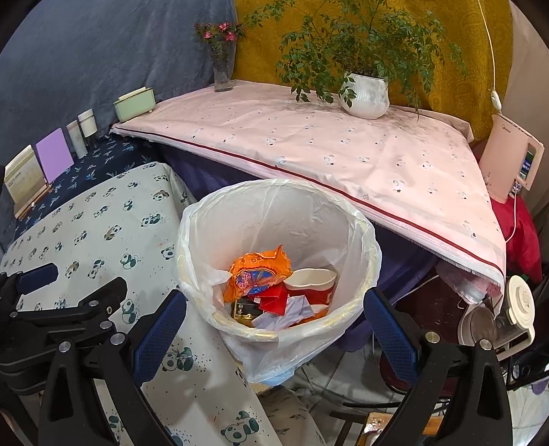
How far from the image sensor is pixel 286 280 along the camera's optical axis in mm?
381

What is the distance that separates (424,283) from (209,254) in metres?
0.537

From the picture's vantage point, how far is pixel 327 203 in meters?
0.334

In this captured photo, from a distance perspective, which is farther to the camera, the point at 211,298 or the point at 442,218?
the point at 442,218

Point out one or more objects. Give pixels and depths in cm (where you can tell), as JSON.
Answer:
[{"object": "small dark box", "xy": [244, 310], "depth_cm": 36.3}, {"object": "translucent white plastic bag", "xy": [359, 240], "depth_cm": 27.6}, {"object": "green plant", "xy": [369, 42]}, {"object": "pale green box", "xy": [135, 105], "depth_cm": 73.1}]

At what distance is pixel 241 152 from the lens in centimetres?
39.9

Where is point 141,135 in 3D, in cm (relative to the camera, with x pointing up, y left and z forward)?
(30.1, 45.1, 61.0)

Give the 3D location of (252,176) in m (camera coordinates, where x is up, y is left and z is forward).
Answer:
(0.095, 0.045, 0.439)

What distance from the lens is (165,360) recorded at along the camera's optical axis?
0.551ft

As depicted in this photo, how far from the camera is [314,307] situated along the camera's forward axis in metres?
0.391

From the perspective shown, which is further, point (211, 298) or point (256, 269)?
point (256, 269)

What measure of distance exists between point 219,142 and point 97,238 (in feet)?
1.001

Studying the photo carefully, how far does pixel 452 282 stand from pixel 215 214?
1.399ft

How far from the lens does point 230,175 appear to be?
690 millimetres

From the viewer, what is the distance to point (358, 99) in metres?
0.534

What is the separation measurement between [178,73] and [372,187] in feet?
3.907

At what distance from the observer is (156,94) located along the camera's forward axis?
2.979 feet

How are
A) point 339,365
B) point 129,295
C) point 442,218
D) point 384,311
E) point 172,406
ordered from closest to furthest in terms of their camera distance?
point 384,311, point 172,406, point 129,295, point 442,218, point 339,365
